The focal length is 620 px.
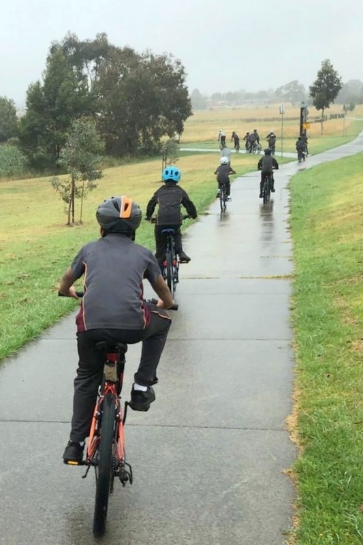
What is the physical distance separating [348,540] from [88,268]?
74.5 inches

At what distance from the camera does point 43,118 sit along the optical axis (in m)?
54.1

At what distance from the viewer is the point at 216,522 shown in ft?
10.8

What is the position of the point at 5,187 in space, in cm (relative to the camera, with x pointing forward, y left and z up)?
(4169, 1186, 570)

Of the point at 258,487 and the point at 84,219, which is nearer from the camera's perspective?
the point at 258,487

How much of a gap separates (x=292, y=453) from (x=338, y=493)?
0.58 meters

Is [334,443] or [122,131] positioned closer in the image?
[334,443]

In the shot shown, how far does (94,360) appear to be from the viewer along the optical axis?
11.0ft

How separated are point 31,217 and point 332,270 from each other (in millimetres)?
16802

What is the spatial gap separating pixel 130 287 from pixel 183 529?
129cm

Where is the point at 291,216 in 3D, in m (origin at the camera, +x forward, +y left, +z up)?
(15.65, -2.78, 1.42)

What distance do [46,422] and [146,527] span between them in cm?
154

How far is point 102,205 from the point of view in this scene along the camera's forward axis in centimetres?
345

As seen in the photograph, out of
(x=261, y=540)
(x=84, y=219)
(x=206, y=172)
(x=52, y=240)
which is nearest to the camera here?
(x=261, y=540)

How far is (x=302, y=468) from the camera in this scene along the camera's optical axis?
12.2 feet

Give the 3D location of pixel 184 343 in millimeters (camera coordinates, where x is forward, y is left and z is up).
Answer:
(6418, -28, -730)

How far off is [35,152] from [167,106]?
13918 millimetres

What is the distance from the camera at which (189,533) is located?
3191mm

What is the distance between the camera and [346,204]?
15.8m

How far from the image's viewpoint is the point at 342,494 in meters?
3.39

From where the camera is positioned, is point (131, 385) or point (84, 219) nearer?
point (131, 385)

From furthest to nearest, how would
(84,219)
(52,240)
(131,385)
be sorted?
(84,219)
(52,240)
(131,385)

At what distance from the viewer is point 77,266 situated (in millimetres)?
3428
